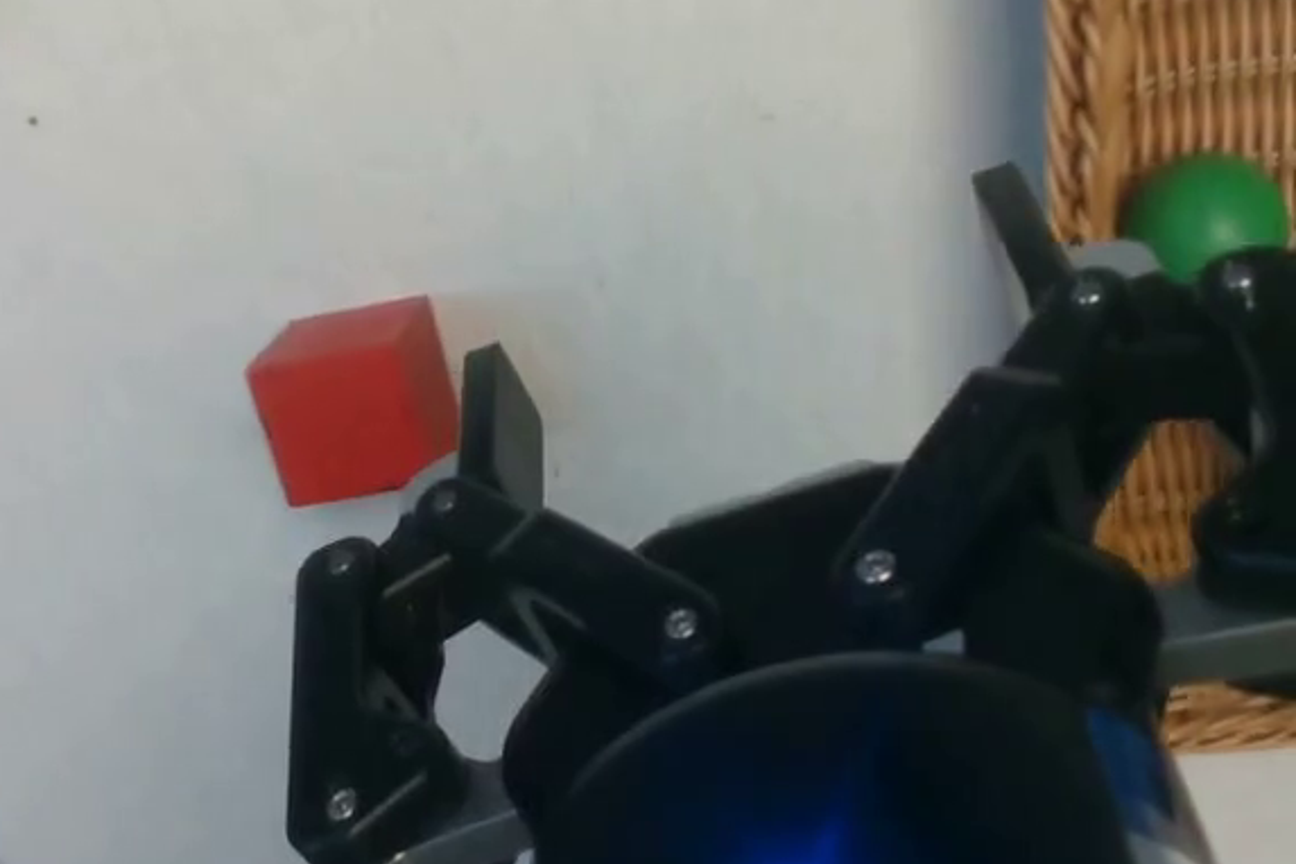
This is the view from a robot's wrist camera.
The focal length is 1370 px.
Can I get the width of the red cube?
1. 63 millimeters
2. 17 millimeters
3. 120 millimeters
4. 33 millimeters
1
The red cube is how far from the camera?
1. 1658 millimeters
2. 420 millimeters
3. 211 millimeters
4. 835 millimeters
2
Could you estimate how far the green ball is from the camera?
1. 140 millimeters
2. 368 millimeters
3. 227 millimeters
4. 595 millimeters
2
